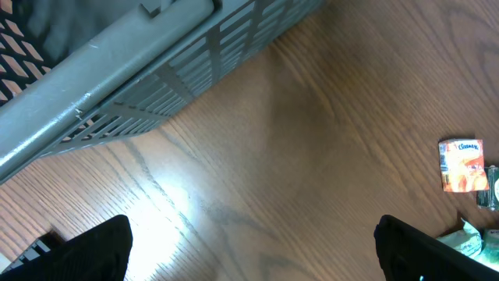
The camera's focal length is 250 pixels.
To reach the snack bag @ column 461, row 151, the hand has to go right.
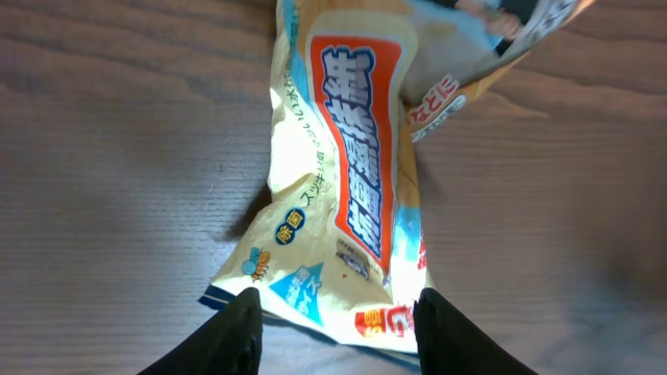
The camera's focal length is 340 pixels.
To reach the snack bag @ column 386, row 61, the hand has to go right.
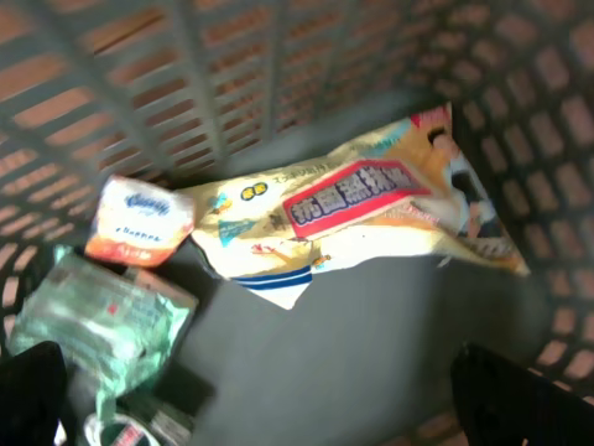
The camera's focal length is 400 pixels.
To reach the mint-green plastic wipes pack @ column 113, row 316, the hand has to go left.
